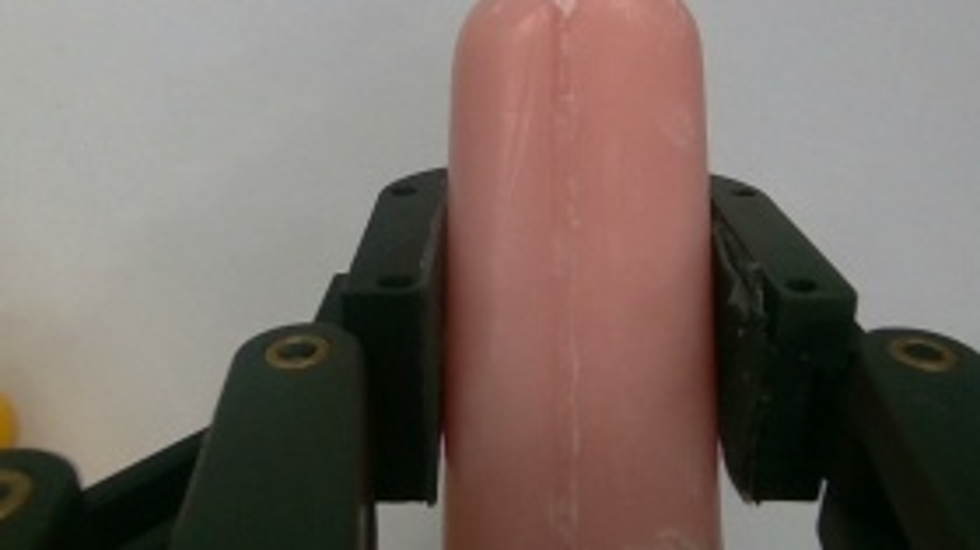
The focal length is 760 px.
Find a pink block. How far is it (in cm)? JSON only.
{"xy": [582, 436], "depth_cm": 6.9}
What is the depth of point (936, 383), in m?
0.067
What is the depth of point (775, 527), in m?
0.196
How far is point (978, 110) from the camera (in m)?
0.237
